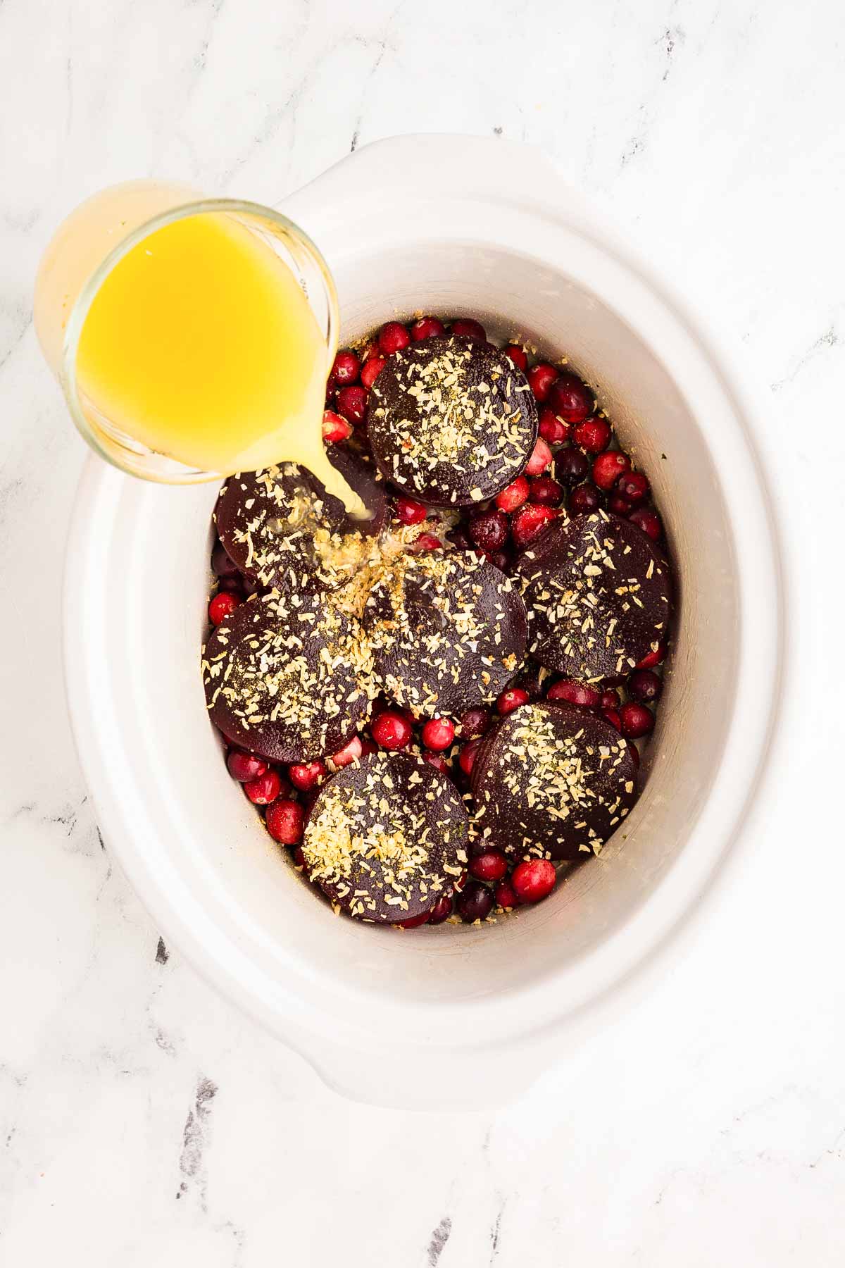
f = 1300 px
I'd like to know the distance between the spot at pixel (358, 498) and the white slow cooker crock at pixel (703, 714). In mm, please. Just the number.
155
The dark red beet slice at pixel (451, 421) from the spot at pixel (774, 933), distance (mm)? Just the number.
251
How far back from the lens is the dark red beet slice at pixel (451, 421) (mm)? Just the number.
485
Which is the closer of the two, the white slow cooker crock at pixel (703, 714) or the spot at pixel (800, 940)?
white slow cooker crock at pixel (703, 714)
